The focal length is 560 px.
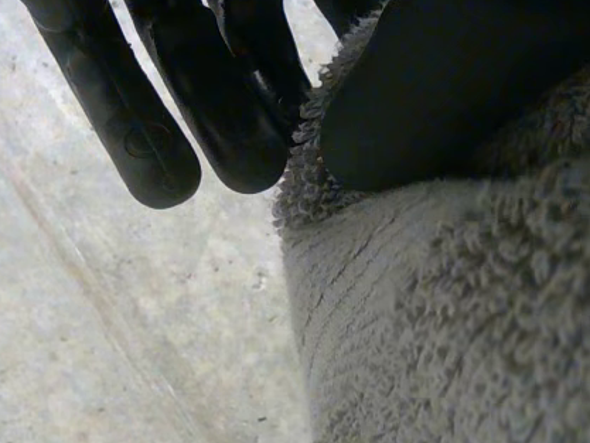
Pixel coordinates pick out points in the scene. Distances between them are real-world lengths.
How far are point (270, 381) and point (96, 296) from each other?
0.240 metres

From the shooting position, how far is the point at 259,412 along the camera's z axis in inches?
27.04

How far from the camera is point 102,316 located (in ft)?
2.265

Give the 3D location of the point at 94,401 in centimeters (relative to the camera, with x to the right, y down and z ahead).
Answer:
(-23.1, 20.6, 65.2)

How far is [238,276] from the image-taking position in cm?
74.4

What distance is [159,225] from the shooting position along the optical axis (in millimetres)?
745

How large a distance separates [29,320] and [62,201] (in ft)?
0.513

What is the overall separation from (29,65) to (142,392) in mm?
484

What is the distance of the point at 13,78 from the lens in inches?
30.67

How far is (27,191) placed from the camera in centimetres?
72.7

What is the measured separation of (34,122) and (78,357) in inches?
12.85

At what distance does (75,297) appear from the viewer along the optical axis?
691 millimetres

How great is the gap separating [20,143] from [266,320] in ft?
1.330

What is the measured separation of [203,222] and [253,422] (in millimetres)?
264

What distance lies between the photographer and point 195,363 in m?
0.694

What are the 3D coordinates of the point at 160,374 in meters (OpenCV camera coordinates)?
(-0.161, 0.183, 0.679)

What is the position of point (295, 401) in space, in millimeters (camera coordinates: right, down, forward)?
(0, 224, 702)

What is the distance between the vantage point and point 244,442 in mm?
669
